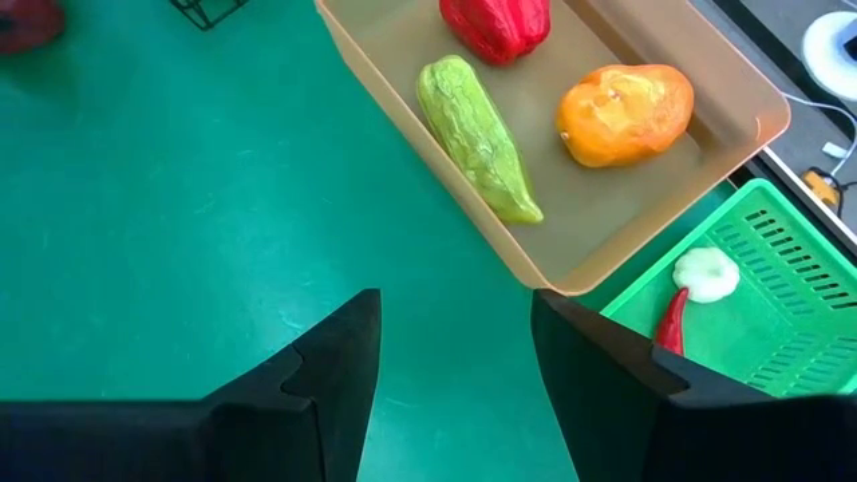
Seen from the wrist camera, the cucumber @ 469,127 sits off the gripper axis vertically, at 1 inch up.
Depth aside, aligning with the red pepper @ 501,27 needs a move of 2 inches to the right and 3 inches up.
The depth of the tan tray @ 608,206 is 12 inches.
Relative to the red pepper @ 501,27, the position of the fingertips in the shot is lower.
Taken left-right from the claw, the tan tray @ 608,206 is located 5 inches to the right.
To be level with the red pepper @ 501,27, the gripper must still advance 9 inches.
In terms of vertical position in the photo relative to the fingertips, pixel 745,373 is further down.
